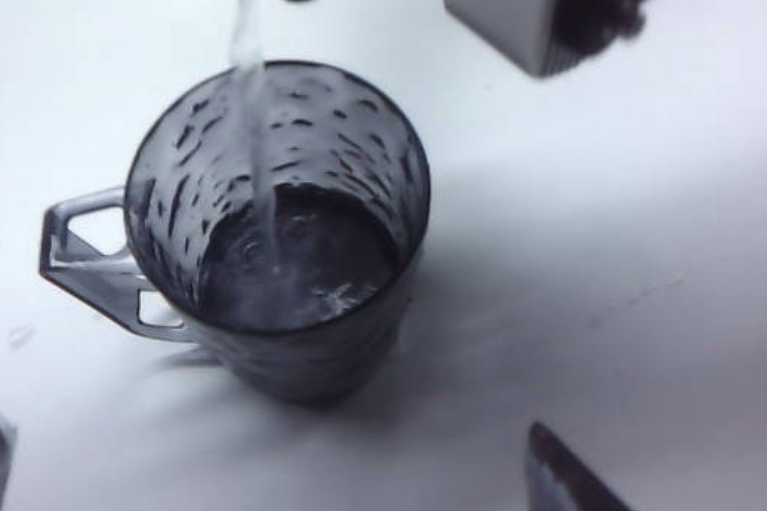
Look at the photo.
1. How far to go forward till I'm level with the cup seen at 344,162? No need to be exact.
13 centimeters
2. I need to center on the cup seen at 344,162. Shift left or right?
Right
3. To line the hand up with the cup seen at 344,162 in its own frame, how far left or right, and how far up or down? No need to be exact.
1 centimeter to the right; 2 centimeters down
